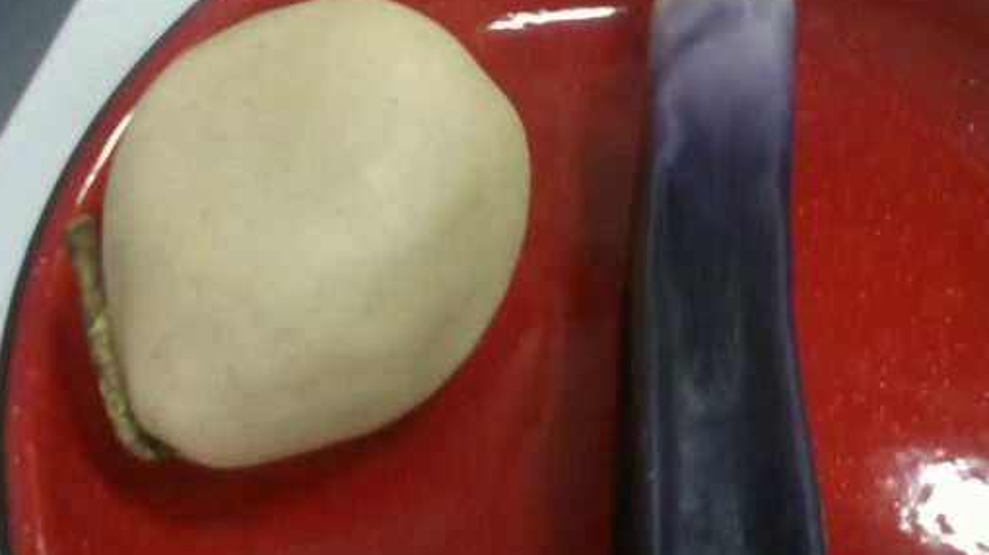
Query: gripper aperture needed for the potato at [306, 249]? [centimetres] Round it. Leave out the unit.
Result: 8
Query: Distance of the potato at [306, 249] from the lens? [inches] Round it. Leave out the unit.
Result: 8
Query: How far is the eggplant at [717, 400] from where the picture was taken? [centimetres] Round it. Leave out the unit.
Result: 19
